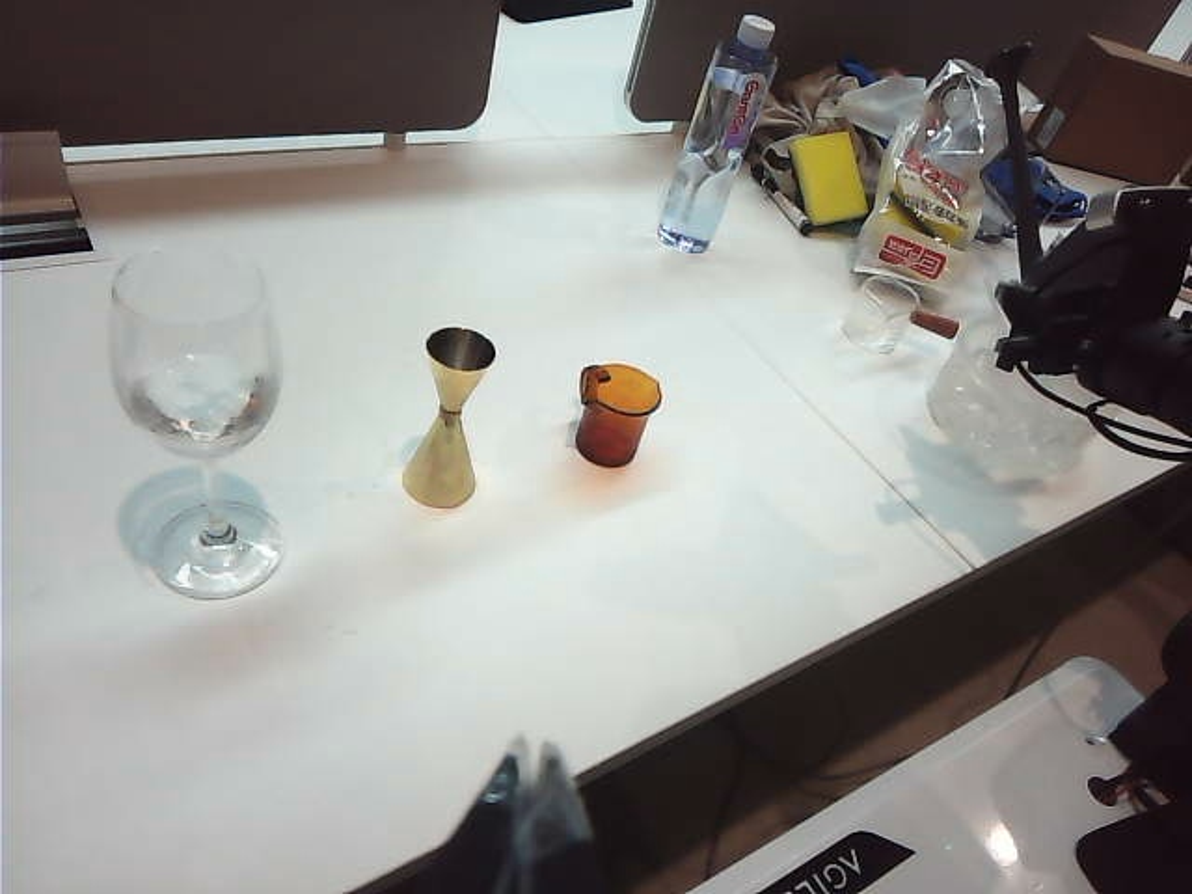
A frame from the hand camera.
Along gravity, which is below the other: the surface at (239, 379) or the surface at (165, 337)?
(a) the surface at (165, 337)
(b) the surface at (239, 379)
(b)
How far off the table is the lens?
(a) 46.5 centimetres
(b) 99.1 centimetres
(a)
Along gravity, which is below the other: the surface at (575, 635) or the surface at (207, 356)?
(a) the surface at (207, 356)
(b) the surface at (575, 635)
(b)
